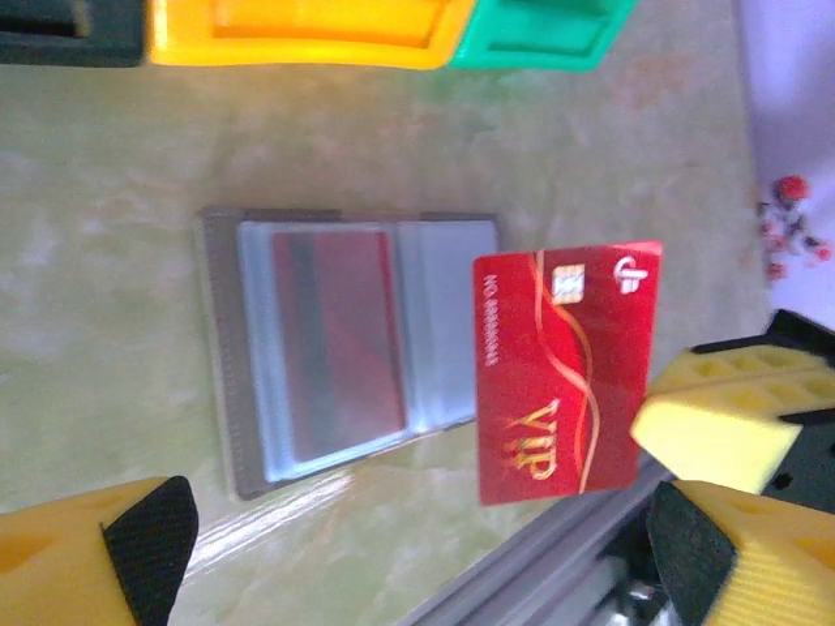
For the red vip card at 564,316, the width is 0.053 meters.
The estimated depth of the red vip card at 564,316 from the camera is 0.147 meters.
